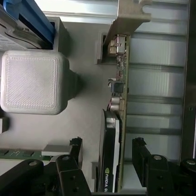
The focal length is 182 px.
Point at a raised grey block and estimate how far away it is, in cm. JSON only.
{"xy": [34, 81], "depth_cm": 7.8}
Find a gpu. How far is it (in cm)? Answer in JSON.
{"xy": [119, 90], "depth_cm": 15.0}
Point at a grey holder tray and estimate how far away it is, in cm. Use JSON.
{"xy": [87, 100], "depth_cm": 22.1}
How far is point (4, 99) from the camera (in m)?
0.078
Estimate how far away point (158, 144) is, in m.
0.229
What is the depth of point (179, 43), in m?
0.226
